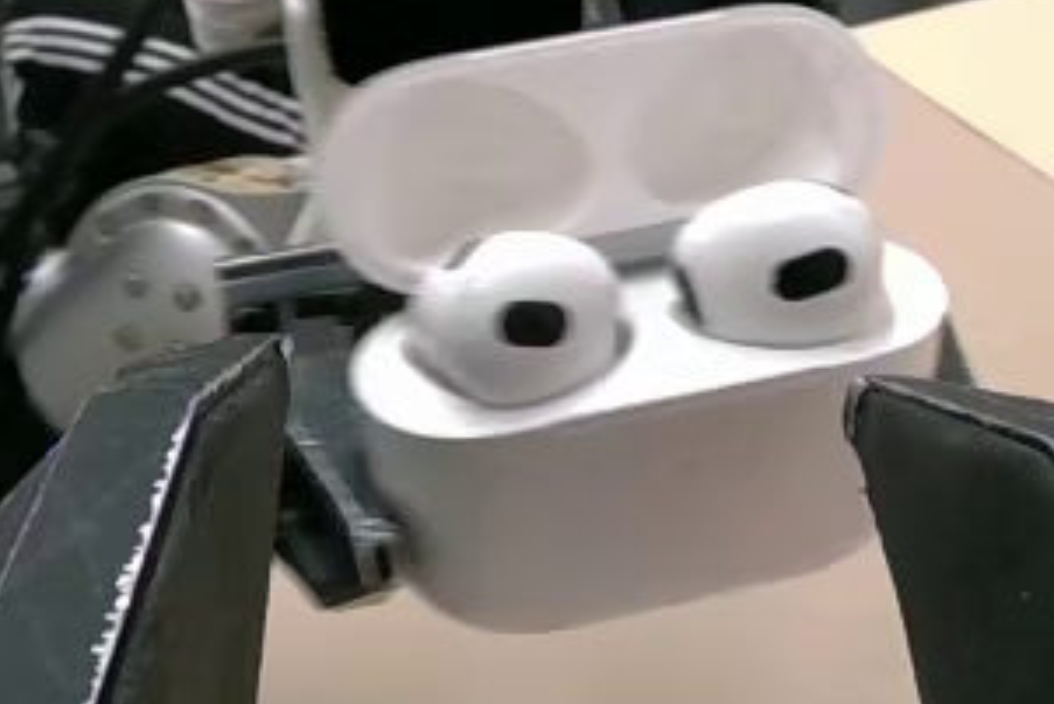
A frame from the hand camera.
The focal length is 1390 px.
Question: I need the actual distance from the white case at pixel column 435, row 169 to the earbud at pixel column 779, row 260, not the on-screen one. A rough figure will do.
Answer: 45 millimeters

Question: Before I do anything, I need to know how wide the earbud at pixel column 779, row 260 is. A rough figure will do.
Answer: 21 millimeters

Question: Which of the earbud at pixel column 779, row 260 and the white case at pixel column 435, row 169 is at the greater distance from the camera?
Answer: the white case

